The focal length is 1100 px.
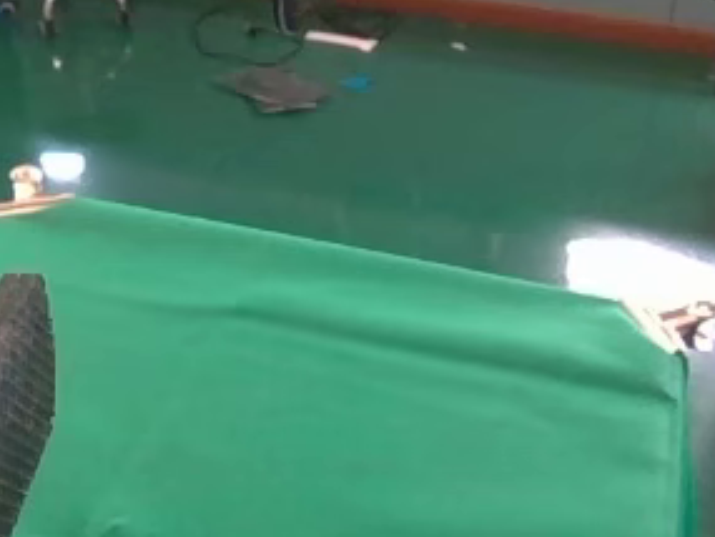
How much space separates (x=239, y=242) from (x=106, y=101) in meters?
1.937

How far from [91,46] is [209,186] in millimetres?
835

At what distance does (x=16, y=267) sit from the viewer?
34.22 inches

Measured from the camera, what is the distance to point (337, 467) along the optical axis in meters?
0.700

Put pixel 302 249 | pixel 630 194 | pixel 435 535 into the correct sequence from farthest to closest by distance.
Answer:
pixel 630 194 → pixel 302 249 → pixel 435 535

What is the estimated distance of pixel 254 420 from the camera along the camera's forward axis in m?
0.731

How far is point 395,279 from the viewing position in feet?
2.831

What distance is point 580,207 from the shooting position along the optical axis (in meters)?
2.428

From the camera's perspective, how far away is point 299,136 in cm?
262.3

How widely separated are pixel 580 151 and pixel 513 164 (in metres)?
0.186

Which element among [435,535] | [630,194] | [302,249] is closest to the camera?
[435,535]

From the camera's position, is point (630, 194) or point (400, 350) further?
point (630, 194)

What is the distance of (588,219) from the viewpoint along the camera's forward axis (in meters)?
2.390

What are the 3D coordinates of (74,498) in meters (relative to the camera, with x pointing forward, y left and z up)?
(0.671, 0.175, -0.141)

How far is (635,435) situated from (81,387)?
1.241ft

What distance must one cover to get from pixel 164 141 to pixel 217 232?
172.0 cm

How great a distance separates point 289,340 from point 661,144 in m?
2.077

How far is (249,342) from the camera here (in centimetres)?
79.8

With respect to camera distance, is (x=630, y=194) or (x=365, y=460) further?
(x=630, y=194)

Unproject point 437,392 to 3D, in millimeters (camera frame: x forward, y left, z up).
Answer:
(759, -55, -85)

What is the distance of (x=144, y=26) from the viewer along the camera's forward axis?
123.06 inches

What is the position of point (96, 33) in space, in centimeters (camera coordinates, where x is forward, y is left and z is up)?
(306.5, 74.1, 66.5)
